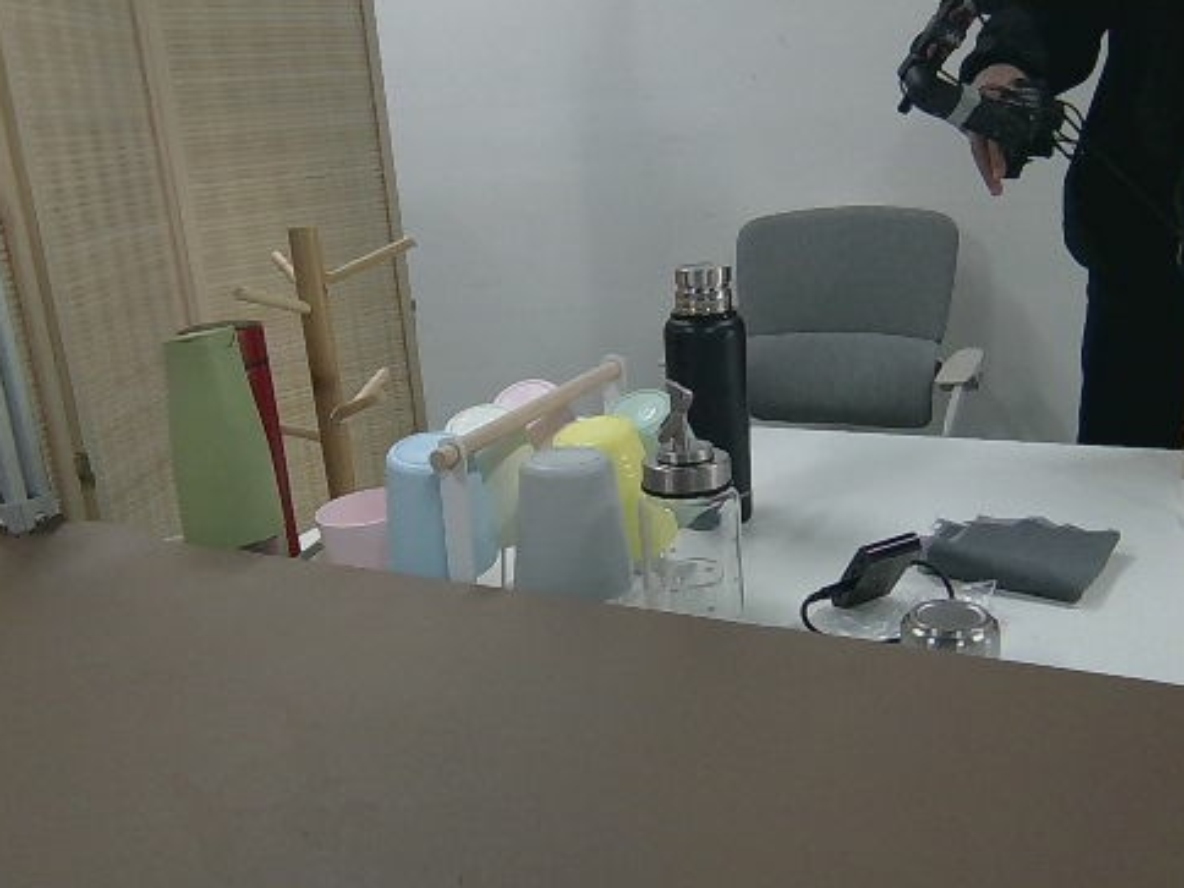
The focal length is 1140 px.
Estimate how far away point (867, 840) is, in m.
0.407
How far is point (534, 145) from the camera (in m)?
2.638
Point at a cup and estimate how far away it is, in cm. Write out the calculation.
Location: (571, 551)
Opposite edges: (519, 523), (622, 523)
Size in the image = 622 - 519 = 103 px
Actual size ≈ 6.1 cm
Depth = focal length × actual size / size in the image = 1140 × 6.1 / 103 = 67.5 cm
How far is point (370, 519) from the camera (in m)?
0.816
